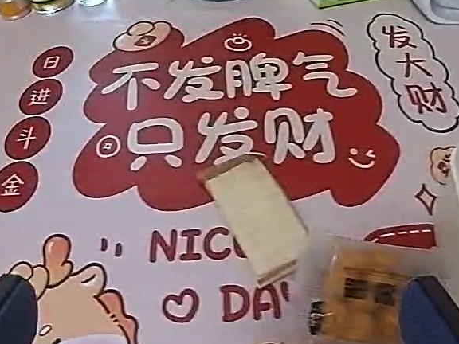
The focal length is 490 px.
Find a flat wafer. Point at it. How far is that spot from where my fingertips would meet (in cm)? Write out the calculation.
Where the fingertips would meet: pixel (211, 276), depth ≈ 13.1 cm
Flat wafer: pixel (253, 217), depth ≈ 38.9 cm
Ahead = object depth − fingertip depth = 38.9 − 13.1 = 25.8 cm
Right of the fingertips ≈ 3.4 cm
Down from the fingertips ≈ 2.1 cm
Straight-line distance = √(ahead² + right² + down²) = √(25.8² + 3.4² + 2.1²) = 26.1 cm
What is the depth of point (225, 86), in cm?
51.5
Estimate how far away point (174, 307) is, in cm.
35.3
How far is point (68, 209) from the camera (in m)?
0.424
